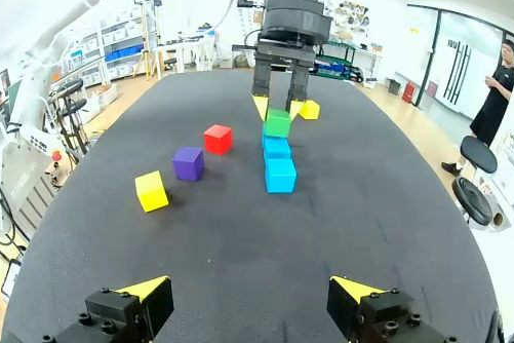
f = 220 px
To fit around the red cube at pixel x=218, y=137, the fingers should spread 40 millimetres.
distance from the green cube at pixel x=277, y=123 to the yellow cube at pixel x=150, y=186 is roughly 172 millimetres
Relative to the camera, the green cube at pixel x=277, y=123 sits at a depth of 265 millimetres.
